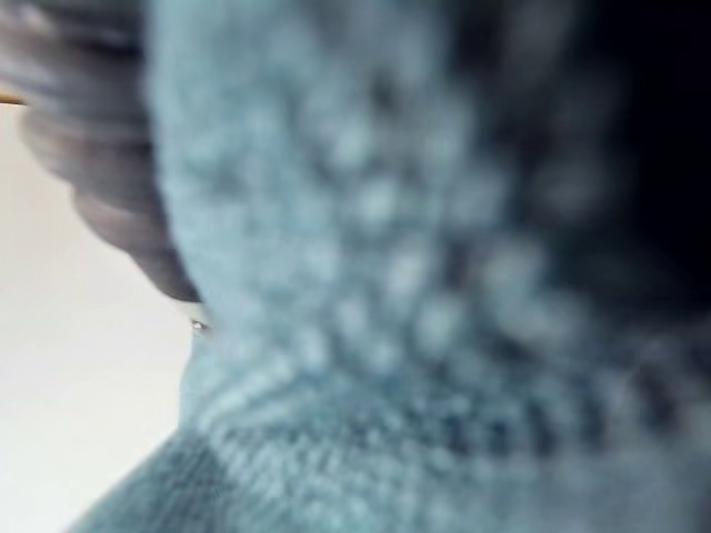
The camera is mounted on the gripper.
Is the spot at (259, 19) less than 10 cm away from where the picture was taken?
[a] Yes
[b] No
[a]
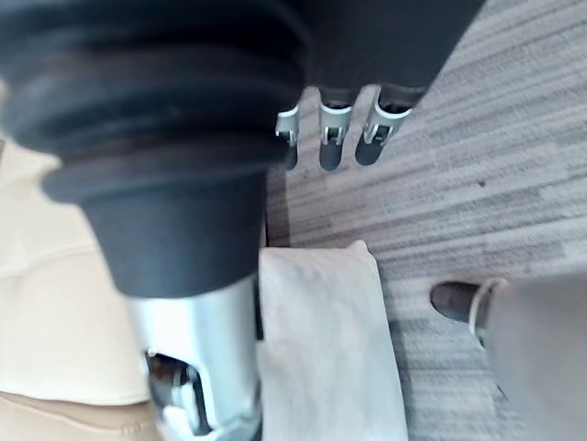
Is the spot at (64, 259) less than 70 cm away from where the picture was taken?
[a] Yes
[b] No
[a]
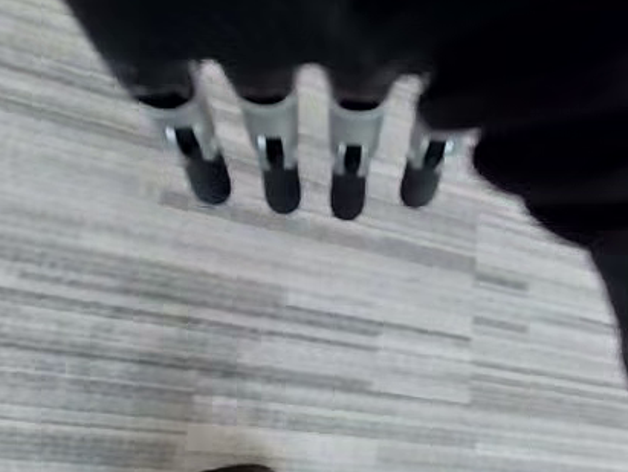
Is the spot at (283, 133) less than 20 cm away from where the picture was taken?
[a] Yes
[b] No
[a]
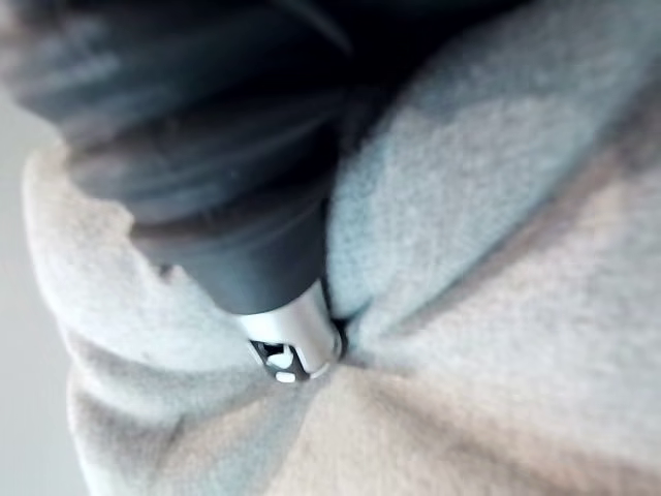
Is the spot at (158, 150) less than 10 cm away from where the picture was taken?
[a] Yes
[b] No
[a]
